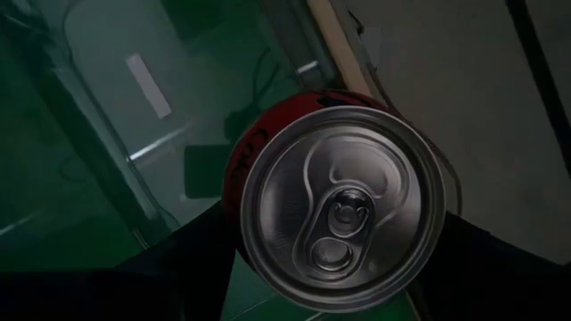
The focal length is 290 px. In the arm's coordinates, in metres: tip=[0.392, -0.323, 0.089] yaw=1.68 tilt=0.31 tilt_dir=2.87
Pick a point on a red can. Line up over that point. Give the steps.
Red can: at (343, 209)
Spot straight below the gripper: (315, 211)
Gap right in the picture: about 0.000 m
Gap up in the picture: about 0.008 m
Picture right, in the arm's axes = (cos(yaw), sin(yaw)) = (cos(1.68), sin(1.68)) = (-0.109, 0.994)
Picture up, in the arm's axes = (-sin(yaw), cos(yaw)) = (-0.994, -0.109)
Move = gap right * picture right + gap up * picture up = 0.000 * (-0.109, 0.994) + 0.008 * (-0.994, -0.109) = (-0.008, -0.001) m
Goal = tip + move = (0.392, -0.323) + (-0.008, -0.001) = (0.384, -0.324) m
Length of the move = sqrt((-0.008)^2 + (-0.001)^2) = 0.008 m
Already lined up (within 0.02 m)? 0.008 < 0.02, so yes
